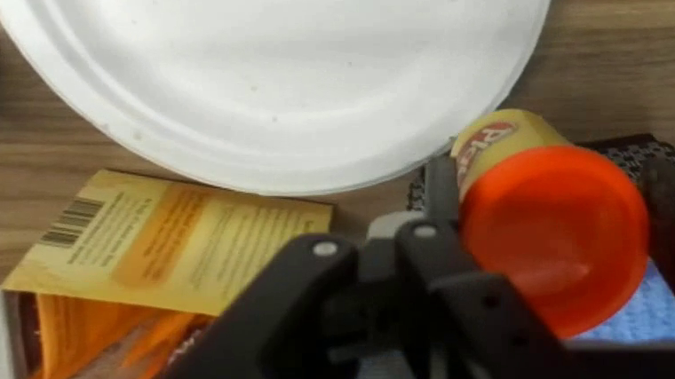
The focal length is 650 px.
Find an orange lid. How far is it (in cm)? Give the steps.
Position in the image: (559, 240)
Opposite edges: (494, 166), (633, 292)
Apparent span = sqrt((633 - 494)**2 + (292 - 166)**2) = 188 px
True span ~ 4.7 cm
Depth = focal length * true span / apparent span = 650 * 4.7 / 188 = 16.2 cm
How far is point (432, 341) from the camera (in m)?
0.10
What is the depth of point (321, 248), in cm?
11.5
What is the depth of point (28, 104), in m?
0.29
